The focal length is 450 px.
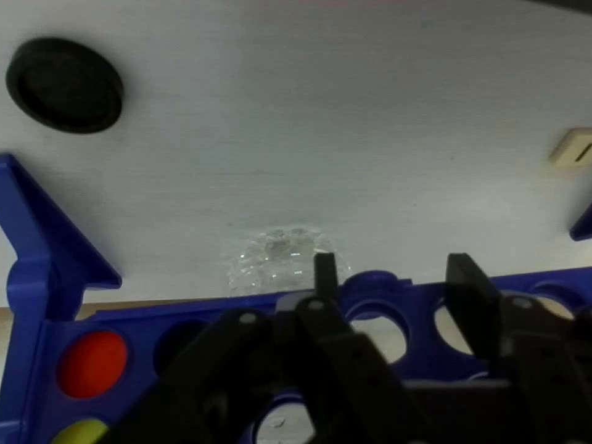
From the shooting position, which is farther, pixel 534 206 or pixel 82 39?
pixel 534 206

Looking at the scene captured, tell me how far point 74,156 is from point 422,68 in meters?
0.132

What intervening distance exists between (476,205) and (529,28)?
0.324 feet

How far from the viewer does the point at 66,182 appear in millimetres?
187

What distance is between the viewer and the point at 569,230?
25.0 centimetres

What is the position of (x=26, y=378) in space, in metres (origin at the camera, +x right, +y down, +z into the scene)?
(-0.089, 0.052, 0.153)

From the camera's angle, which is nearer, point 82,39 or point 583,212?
point 82,39

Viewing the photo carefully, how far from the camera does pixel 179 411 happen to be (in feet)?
0.285

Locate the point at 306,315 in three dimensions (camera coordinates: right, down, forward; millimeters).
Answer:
(3, 25, 121)

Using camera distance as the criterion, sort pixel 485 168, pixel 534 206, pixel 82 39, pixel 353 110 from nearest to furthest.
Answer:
pixel 82 39 → pixel 353 110 → pixel 485 168 → pixel 534 206

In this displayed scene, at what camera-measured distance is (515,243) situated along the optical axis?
0.258 m

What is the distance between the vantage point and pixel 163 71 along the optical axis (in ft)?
0.481

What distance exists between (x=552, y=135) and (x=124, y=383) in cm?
18.8

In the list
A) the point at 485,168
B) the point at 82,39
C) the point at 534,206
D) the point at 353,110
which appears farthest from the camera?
the point at 534,206

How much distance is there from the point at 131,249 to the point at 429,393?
0.181 metres

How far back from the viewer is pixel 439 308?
165mm

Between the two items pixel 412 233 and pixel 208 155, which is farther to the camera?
pixel 412 233

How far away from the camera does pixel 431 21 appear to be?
0.138m

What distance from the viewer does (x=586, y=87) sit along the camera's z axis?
16.4 cm

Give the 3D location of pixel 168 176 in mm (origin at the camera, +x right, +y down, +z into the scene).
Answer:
(-53, -19, 189)

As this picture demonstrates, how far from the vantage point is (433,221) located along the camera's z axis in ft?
0.763

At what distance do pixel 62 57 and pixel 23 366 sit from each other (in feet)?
0.335

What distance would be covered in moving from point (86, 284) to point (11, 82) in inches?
4.41
